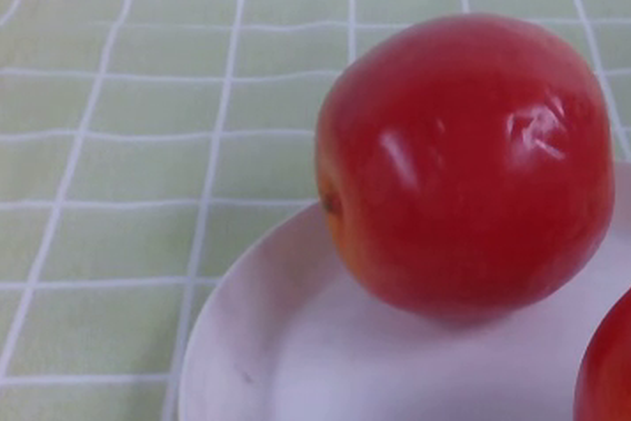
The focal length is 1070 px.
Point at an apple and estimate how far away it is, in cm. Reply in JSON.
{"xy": [465, 147], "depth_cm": 24.5}
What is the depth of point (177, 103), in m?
0.401
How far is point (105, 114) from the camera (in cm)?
39.6
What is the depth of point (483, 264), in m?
0.259
